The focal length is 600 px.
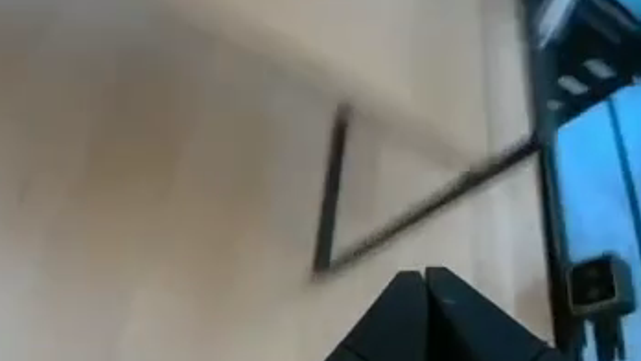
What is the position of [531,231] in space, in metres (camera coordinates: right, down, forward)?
(0.193, 0.047, 0.535)

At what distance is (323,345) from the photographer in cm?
36.0

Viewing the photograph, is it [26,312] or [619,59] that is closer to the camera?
[26,312]

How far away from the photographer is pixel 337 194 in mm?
422

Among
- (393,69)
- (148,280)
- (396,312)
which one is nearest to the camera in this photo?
(396,312)

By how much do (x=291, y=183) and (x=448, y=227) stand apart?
0.474 feet

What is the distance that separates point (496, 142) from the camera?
0.564m

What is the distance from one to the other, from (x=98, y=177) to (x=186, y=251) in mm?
62

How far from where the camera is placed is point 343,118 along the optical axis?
1.509 ft

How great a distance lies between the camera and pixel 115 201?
32.9 centimetres

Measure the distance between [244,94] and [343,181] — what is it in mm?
92

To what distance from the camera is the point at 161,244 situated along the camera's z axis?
1.090ft

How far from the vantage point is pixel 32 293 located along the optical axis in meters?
0.286

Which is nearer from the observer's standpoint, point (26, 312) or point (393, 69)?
point (26, 312)

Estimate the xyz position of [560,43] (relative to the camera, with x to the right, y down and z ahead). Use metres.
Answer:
(0.325, -0.185, 0.786)

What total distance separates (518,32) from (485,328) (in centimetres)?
68.9

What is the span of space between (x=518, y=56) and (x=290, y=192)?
0.398 meters

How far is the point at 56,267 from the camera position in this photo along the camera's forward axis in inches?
11.68

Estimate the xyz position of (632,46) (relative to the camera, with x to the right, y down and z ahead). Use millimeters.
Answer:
(426, -182, 787)

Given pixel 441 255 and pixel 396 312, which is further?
pixel 441 255

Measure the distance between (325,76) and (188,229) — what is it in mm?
184

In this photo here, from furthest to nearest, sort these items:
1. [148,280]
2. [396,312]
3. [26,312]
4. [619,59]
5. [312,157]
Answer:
1. [619,59]
2. [312,157]
3. [148,280]
4. [26,312]
5. [396,312]

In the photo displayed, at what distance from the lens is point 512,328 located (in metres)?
0.075
